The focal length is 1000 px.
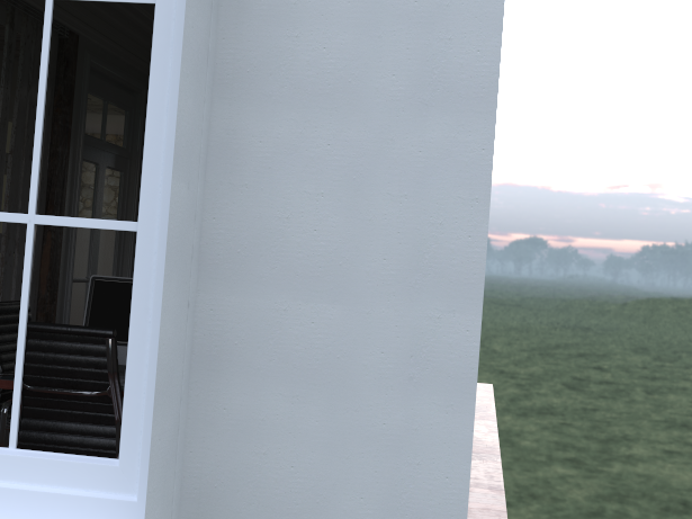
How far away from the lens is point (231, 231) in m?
2.45

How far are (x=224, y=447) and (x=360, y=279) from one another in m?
0.53

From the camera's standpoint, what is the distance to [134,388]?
235 centimetres

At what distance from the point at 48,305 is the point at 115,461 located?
451 cm

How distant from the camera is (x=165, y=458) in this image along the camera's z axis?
7.59 ft

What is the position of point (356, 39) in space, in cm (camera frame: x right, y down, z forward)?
(2, -53, 242)

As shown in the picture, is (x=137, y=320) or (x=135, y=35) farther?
(x=135, y=35)

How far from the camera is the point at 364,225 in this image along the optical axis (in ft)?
7.89

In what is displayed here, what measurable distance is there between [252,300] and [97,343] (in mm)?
1906

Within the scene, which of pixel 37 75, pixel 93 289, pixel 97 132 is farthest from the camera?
pixel 97 132

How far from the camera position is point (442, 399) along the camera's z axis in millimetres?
2372

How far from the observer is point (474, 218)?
2.37 m

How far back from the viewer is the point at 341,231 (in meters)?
2.41

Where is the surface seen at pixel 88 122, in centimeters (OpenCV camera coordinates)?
(-186, -99, 721)

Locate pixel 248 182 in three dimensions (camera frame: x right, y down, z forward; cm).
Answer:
(-24, -19, 245)

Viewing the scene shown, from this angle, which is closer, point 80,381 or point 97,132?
point 80,381

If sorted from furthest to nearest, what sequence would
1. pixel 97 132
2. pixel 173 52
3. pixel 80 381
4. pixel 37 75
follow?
pixel 97 132 > pixel 37 75 > pixel 80 381 > pixel 173 52

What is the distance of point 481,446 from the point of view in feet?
26.2

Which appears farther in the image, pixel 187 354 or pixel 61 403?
pixel 61 403

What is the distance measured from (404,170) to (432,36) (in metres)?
0.33

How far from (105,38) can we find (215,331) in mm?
5080

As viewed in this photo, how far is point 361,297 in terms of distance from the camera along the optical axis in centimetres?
240

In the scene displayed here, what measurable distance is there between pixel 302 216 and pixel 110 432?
7.14 ft
